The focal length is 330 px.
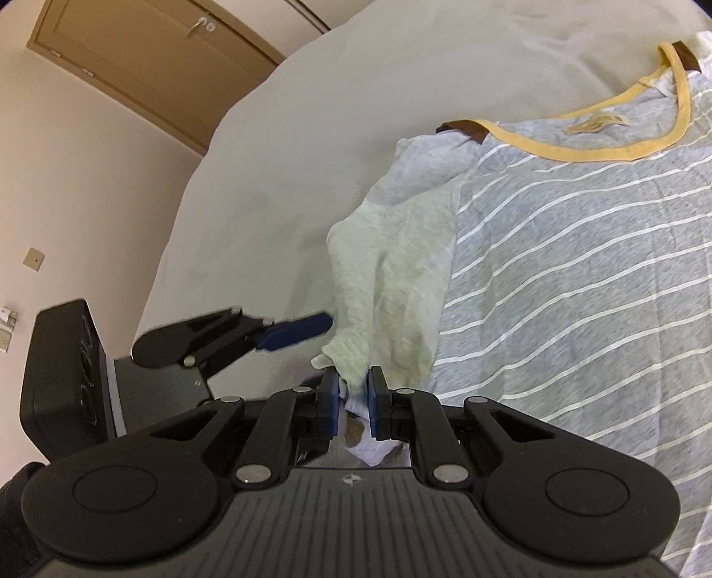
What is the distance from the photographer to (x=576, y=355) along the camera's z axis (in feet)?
0.479

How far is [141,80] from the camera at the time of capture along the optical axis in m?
1.370

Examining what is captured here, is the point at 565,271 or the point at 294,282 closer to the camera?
the point at 565,271

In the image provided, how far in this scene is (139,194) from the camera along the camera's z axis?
5.480 ft

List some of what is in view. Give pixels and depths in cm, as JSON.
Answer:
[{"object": "wall", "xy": [89, 200], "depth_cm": 136.1}, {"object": "wooden door", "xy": [147, 58], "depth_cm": 124.0}]

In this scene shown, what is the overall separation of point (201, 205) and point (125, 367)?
559mm

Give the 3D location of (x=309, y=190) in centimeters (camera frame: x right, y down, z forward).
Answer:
(-4.9, -13.2, 37.6)

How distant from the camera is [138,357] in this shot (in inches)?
7.10

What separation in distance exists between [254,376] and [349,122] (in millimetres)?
327

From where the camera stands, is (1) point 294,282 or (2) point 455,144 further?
(1) point 294,282

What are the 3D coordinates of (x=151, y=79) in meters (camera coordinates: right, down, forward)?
(-1.193, -1.326, 1.374)

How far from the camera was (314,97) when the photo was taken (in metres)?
0.502

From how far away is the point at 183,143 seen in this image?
1.861 metres

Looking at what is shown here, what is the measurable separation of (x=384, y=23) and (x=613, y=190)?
596 millimetres

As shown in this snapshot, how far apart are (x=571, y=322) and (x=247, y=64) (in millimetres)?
1887

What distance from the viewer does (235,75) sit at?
1424 mm

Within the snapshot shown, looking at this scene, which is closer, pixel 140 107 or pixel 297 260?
pixel 297 260

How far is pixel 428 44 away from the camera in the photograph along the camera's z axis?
358 mm
